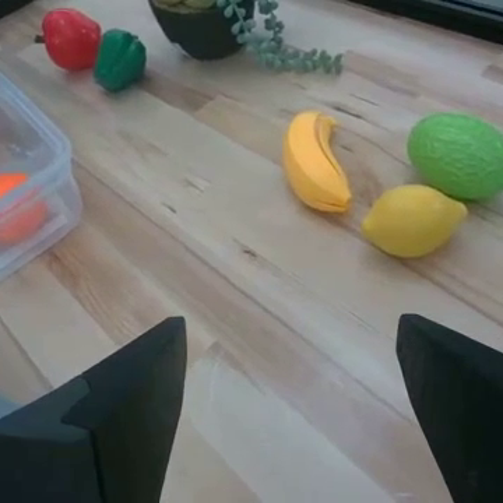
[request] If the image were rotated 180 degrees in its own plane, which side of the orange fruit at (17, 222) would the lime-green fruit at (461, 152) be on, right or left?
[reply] left
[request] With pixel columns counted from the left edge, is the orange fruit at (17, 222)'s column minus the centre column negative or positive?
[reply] negative
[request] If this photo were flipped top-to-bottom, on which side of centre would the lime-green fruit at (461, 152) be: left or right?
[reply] right
